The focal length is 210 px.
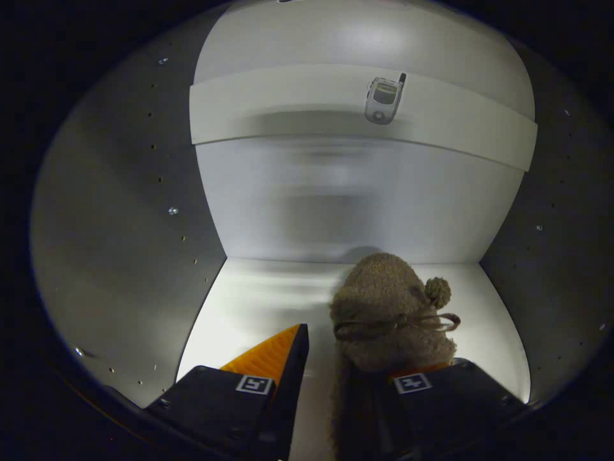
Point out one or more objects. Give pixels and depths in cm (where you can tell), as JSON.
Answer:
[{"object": "white bottom panel", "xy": [242, 301], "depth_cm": 17.9}, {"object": "white shelf board", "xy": [306, 105], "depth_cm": 13.2}, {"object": "pompom", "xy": [438, 293]}, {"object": "stub antenna", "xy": [402, 79]}, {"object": "white shoe cabinet", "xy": [281, 212], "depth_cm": 19.6}]

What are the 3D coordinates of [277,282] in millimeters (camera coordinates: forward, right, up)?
(201, -30, -59)

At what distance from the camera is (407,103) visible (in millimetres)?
118

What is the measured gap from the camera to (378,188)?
0.553ft

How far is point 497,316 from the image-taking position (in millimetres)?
127

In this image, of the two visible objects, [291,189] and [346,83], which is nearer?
[346,83]

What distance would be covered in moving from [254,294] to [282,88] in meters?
0.204

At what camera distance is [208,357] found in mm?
126

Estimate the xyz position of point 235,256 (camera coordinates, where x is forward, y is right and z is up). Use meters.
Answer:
(0.242, -0.087, -0.035)

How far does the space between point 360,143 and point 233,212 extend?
139 mm

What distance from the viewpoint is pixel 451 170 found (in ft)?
0.477

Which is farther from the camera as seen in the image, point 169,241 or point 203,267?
point 203,267

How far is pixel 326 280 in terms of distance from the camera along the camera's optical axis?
20.1 centimetres

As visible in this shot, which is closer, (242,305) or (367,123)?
(367,123)

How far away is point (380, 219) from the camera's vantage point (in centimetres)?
18.9

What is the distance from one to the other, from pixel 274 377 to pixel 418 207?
0.187 m

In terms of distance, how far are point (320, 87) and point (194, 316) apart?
0.811 ft

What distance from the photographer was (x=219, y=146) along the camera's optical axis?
15.9cm
